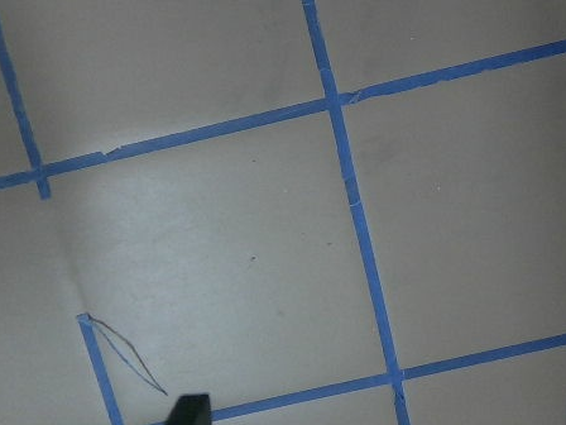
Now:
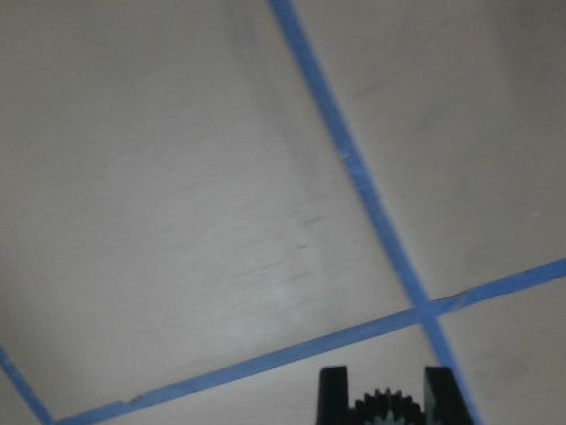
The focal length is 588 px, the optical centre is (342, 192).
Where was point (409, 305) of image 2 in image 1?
[326, 95]
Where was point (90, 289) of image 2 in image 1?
[105, 53]
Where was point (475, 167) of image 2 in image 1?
[379, 1]
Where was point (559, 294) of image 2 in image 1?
[422, 99]
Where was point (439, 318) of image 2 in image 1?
[344, 107]
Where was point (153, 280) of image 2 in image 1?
[153, 52]
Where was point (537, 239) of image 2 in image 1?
[412, 57]
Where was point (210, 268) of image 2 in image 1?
[195, 49]
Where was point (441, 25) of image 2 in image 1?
out of view
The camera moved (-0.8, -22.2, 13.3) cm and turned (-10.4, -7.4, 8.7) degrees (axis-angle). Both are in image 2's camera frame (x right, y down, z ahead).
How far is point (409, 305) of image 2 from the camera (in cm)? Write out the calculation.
Match in image 1: (326, 95)
Lens distortion: small
Without the rotation = (326, 95) rotated by (10.4, 7.4, -8.7) degrees = (379, -22)
Shift in y = -22 - 305 = -327 px
Pixels from centre = -22 - 192 = -214 px
Depth = (focal length × move down - pixels from centre × move ahead) / shift = (588 × (-22.2) - (-214) × 13.3) / (-327) = (-13053.6 - (-2846.2)) / (-327) = -10207.4 / (-327) = 31.2 cm
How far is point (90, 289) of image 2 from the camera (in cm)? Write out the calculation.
Match in image 1: (105, 53)
Lens distortion: small
Without the rotation = (105, 53) rotated by (10.4, 7.4, -8.7) degrees = (153, -23)
Shift in y = -23 - 289 = -312 px
Pixels from centre = -23 - 192 = -215 px
Depth = (focal length × move down - pixels from centre × move ahead) / shift = (588 × (-22.2) - (-215) × 13.3) / (-312) = (-13053.6 - (-2859.5)) / (-312) = -10194.1 / (-312) = 32.7 cm
